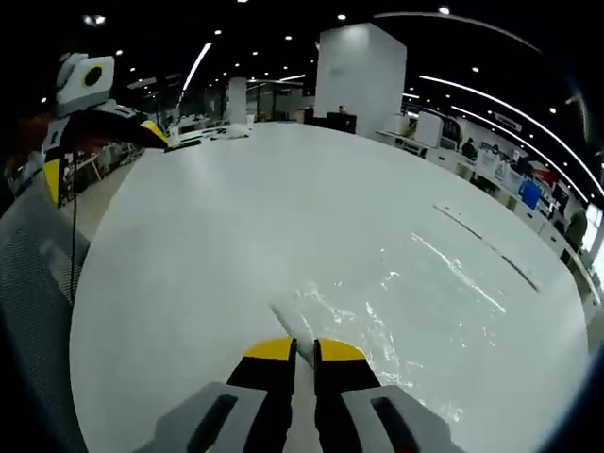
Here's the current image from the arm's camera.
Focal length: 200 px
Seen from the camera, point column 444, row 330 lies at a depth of 13.1 centimeters.
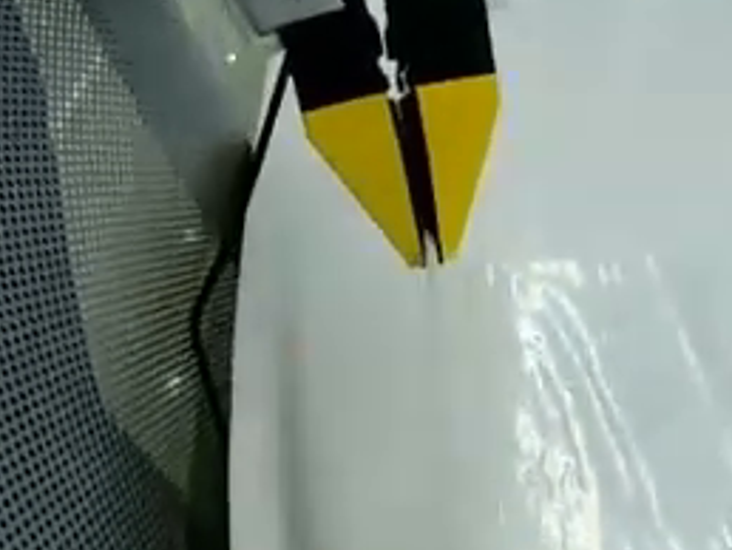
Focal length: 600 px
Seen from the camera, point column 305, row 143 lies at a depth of 30.0 centimeters.
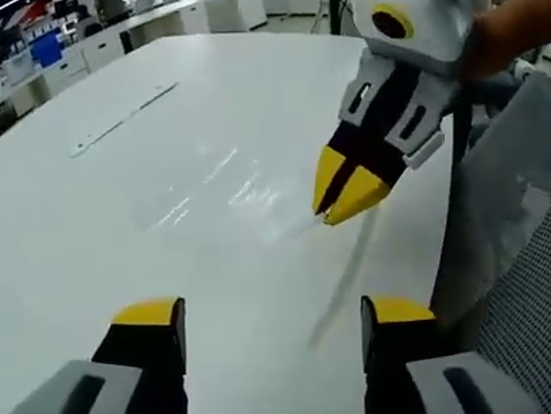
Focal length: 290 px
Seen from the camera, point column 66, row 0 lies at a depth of 271.8 centimeters.
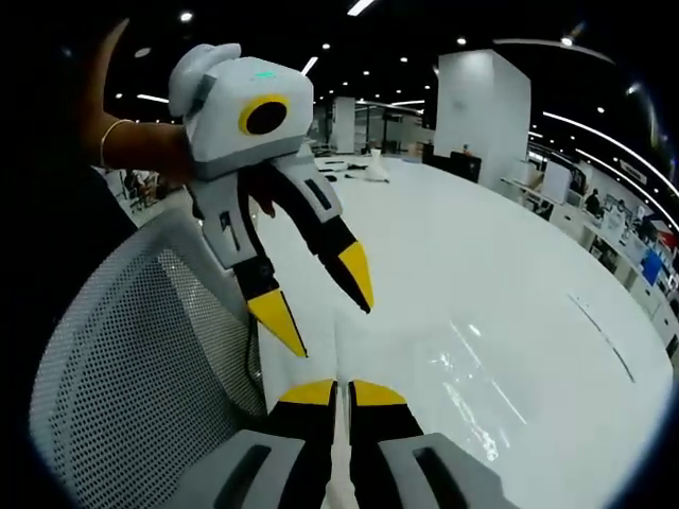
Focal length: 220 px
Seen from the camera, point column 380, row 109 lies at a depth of 438.8 centimeters.
